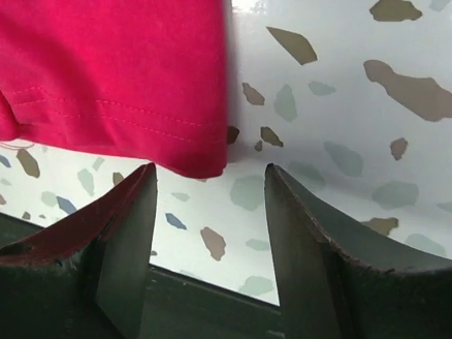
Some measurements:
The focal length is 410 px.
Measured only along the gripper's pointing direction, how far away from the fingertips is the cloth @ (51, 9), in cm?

5.0 cm

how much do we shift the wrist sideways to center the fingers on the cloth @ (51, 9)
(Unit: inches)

2.4 in to the left

